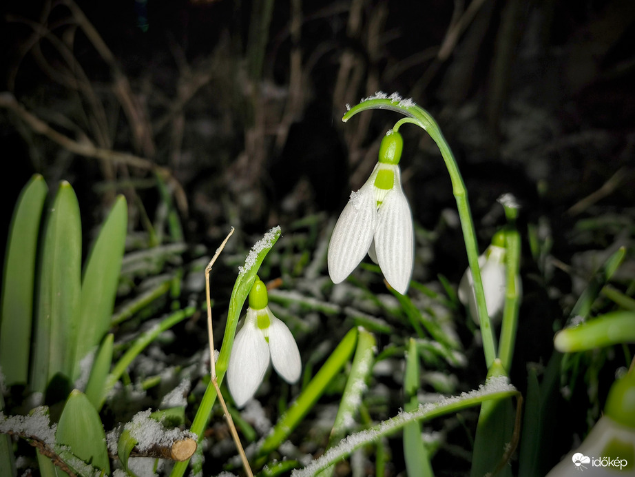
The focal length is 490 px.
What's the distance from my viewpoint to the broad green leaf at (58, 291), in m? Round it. 0.11 m.
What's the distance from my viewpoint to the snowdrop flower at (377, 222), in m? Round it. 0.10 m.
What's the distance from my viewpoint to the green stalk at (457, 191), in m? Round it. 0.10 m.
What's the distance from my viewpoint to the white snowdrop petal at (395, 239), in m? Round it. 0.10 m.
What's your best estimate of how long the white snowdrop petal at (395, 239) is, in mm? 24 mm.
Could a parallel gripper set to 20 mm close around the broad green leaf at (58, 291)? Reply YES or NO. YES.
